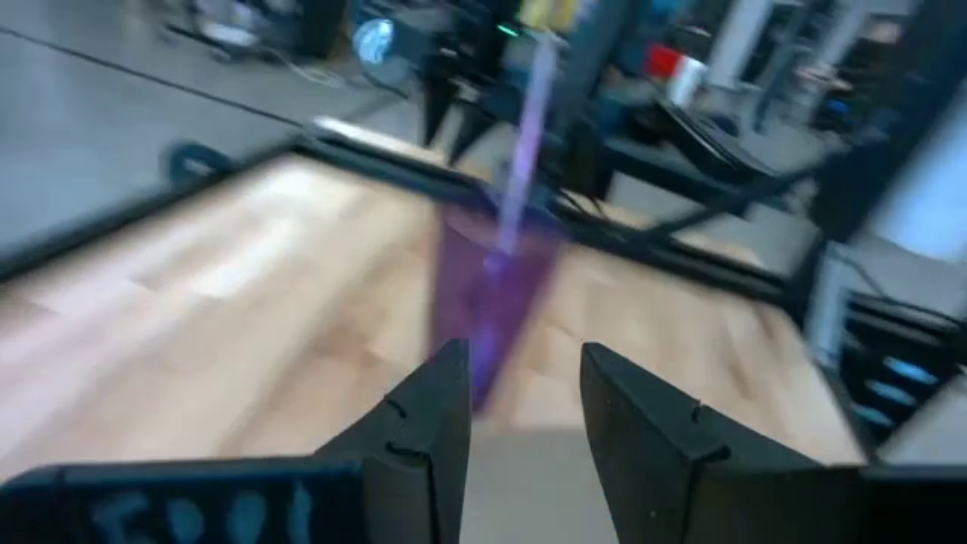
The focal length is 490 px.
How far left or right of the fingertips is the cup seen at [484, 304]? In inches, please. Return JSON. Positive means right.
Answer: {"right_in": -0.5}
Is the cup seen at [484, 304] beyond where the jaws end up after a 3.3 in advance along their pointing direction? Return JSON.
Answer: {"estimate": true}
